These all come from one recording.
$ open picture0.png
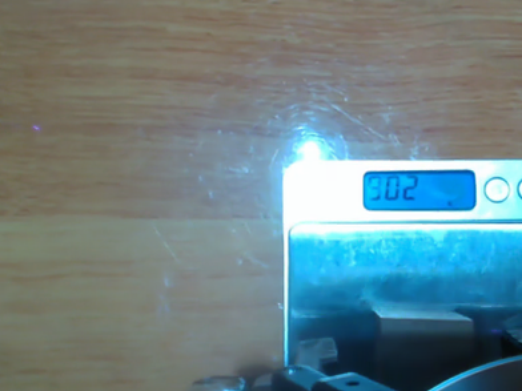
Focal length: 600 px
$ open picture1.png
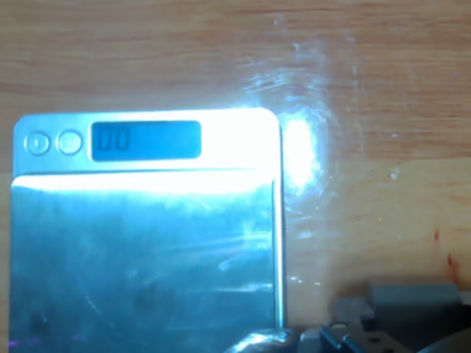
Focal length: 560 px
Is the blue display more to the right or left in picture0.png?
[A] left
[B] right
B
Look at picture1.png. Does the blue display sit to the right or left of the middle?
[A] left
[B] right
A
